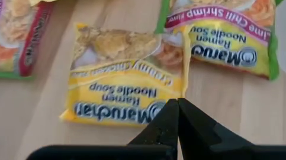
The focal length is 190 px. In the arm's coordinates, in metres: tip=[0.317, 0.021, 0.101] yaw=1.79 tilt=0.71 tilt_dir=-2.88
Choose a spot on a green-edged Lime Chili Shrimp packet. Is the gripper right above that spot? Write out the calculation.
Green-edged Lime Chili Shrimp packet: pixel (226, 22)
Going straight down, the gripper lands at: (169, 124)
Error right in the picture ≈ 0.064 m
Error up in the picture ≈ 0.106 m
Picture right, in the arm's axes = (cos(yaw), sin(yaw)) = (cos(1.79), sin(1.79)) = (-0.217, 0.976)
Picture up, in the arm's axes = (-sin(yaw), cos(yaw)) = (-0.976, -0.217)
Move = error right · picture right + error up · picture up = 0.064 · (-0.217, 0.976) + 0.106 · (-0.976, -0.217) = (-0.117, 0.039) m
New position = tip + move = (0.317, 0.021) + (-0.117, 0.039) = (0.200, 0.060) m
Distance to move = √((-0.117)² + 0.039²) = 0.123 m
Lined up (within 0.02 m)? 0.123 ≥ 0.02, so no
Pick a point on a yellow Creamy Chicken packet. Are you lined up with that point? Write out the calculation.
Yellow Creamy Chicken packet: pixel (124, 78)
Going straight down, the gripper lands at: (169, 124)
Error right in the picture ≈ -0.045 m
Error up in the picture ≈ 0.042 m
Picture right, in the arm's axes = (cos(yaw), sin(yaw)) = (cos(1.79), sin(1.79)) = (-0.217, 0.976)
Picture up, in the arm's axes = (-sin(yaw), cos(yaw)) = (-0.976, -0.217)
Move = error right · picture right + error up · picture up = -0.045 · (-0.217, 0.976) + 0.042 · (-0.976, -0.217) = (-0.031, -0.053) m
New position = tip + move = (0.317, 0.021) + (-0.031, -0.053) = (0.286, -0.032) m
Distance to move = √((-0.031)² + (-0.053)²) = 0.061 m
Lined up (within 0.02 m)? 0.061 ≥ 0.02, so no
